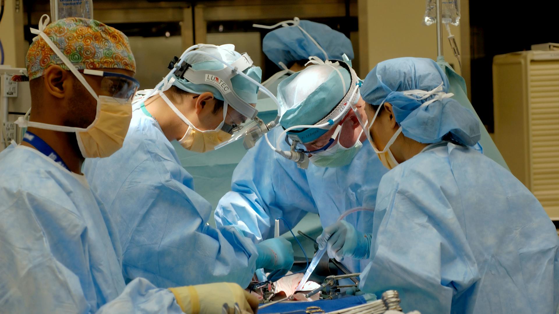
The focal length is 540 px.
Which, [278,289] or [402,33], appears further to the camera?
[402,33]

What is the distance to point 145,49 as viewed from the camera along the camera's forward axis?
4555mm

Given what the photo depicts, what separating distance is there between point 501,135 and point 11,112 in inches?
141

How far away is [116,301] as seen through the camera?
108 cm

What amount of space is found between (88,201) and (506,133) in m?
3.74

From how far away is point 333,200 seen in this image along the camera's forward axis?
2324 millimetres

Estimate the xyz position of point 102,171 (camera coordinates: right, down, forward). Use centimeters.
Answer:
(-54, 4, 167)

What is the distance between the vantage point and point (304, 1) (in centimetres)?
456

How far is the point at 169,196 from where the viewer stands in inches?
65.4

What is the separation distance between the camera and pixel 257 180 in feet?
8.45

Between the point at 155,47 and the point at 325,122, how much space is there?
2.91 m

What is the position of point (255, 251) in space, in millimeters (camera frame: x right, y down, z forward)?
(-84, 329, 1891)

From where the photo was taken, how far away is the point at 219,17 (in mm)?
4543

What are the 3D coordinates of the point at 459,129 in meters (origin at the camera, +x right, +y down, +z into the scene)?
(0.50, -0.08, 1.51)

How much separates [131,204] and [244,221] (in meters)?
0.87

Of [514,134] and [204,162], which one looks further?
[514,134]

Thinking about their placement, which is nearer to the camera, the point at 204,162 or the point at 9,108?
the point at 9,108

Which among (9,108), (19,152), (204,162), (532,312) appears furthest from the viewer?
(204,162)

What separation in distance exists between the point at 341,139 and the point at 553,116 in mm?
2576

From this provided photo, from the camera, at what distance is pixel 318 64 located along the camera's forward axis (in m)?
2.16

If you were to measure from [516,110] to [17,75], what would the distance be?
3.51 m

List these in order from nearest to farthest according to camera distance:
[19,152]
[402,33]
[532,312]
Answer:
[19,152], [532,312], [402,33]

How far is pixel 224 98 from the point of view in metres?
1.90
